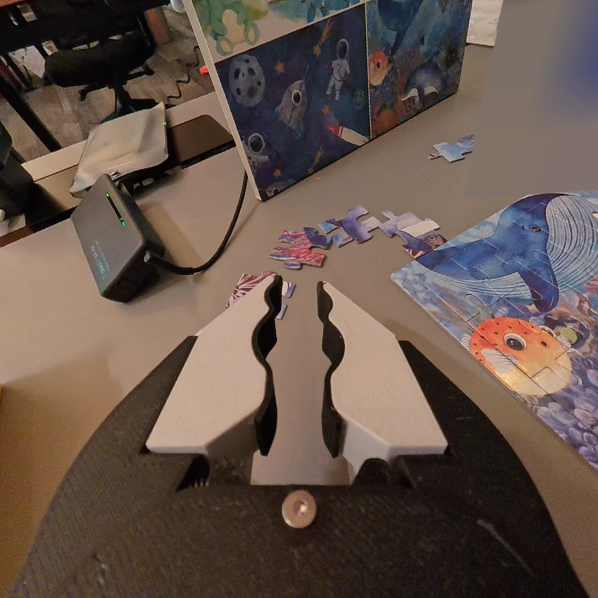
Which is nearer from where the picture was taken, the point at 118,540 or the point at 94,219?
the point at 118,540

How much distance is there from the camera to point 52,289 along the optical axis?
0.862 feet

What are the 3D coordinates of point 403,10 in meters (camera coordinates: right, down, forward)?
(0.098, -0.267, 0.280)

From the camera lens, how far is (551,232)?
22.5 cm

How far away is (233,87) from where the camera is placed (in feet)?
0.760

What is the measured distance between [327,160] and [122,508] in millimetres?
327

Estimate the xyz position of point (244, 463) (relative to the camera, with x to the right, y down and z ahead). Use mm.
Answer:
(-13, 41, 71)

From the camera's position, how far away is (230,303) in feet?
0.746

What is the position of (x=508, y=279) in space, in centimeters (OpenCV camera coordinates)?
(15.2, -1.3, 20.6)

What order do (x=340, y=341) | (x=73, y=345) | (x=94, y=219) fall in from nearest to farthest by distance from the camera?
1. (x=340, y=341)
2. (x=73, y=345)
3. (x=94, y=219)

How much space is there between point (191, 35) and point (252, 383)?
4.301 metres

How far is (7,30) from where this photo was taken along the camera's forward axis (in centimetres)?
110.7

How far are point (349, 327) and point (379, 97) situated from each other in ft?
1.031

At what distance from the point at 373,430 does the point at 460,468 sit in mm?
19

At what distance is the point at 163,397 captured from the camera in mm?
74

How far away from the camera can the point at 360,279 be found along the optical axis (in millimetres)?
226

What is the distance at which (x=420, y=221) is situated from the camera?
0.253 meters

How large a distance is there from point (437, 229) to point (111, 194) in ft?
0.937

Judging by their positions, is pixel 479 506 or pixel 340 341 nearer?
pixel 479 506

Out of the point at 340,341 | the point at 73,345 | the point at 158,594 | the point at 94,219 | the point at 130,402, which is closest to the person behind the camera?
the point at 158,594

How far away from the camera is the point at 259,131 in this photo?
26.0 cm

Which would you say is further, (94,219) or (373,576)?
(94,219)

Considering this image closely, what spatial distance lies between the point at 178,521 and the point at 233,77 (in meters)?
0.274
